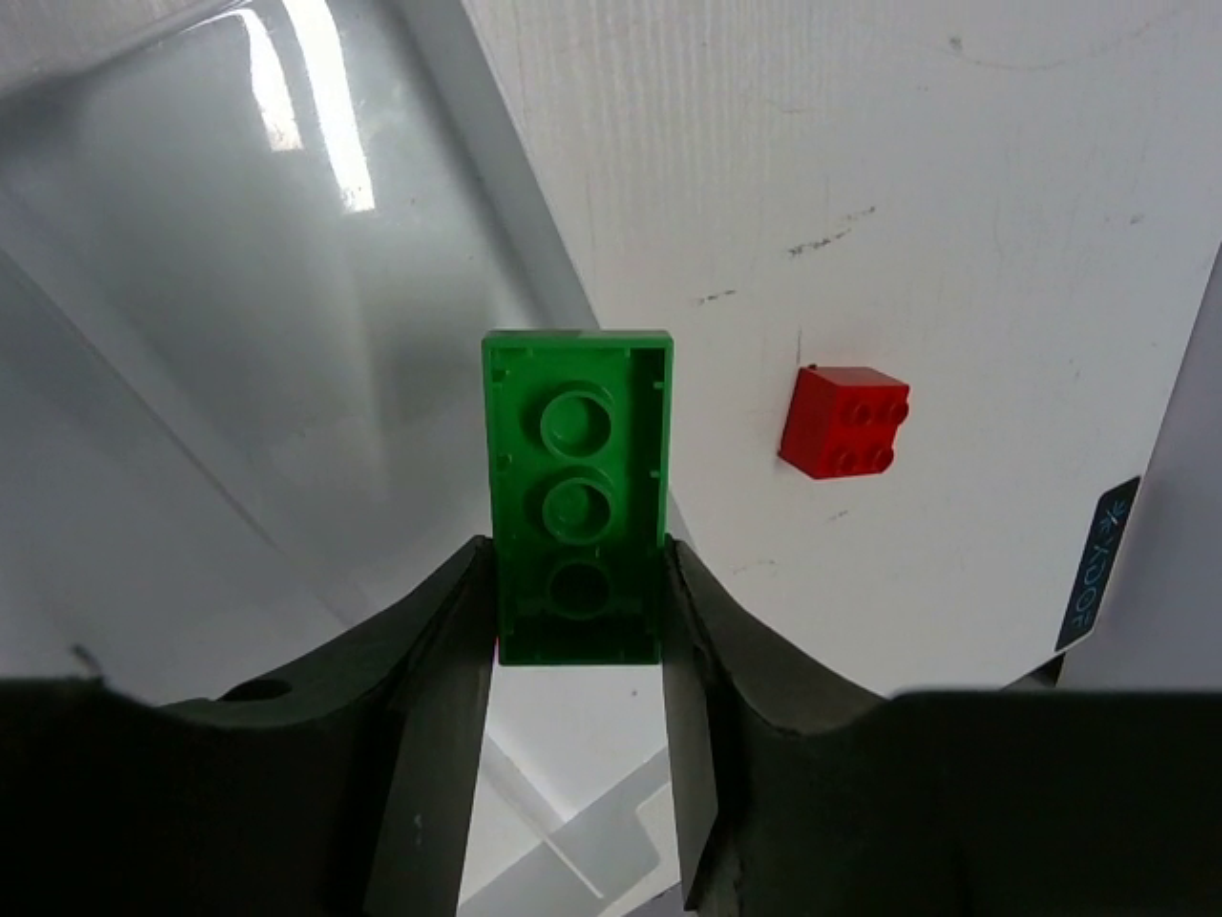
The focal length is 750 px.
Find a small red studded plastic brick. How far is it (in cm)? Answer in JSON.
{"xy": [846, 409], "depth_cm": 23.0}
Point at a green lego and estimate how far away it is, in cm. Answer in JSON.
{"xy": [575, 400], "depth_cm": 12.9}
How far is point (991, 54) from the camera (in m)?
0.22
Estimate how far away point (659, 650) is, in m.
0.14
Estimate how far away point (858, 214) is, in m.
0.22
